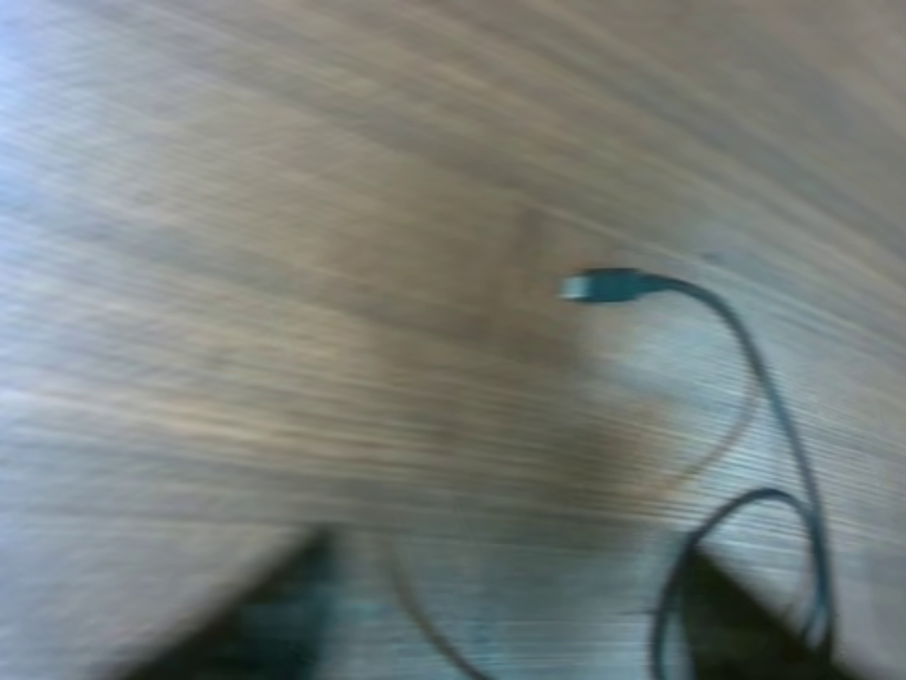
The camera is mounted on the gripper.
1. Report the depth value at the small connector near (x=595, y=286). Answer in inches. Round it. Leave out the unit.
9
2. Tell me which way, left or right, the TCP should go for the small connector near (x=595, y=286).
right
